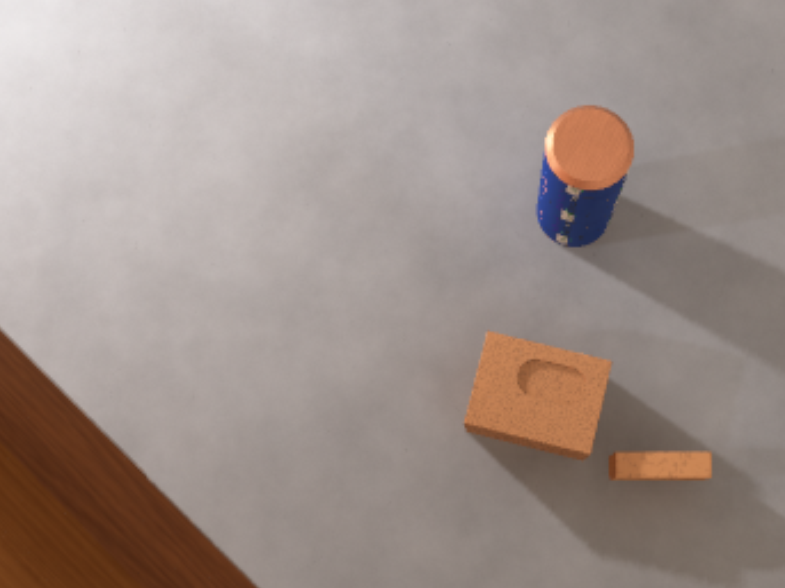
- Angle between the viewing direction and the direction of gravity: 14°
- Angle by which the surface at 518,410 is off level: 0°
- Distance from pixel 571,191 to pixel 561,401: 0.137 meters
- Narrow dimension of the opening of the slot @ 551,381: 0.025 meters
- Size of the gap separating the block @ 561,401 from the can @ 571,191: 0.082 meters
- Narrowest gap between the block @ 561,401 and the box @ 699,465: 0.016 meters
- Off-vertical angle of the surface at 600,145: 90°
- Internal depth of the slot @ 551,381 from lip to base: 0.004 meters
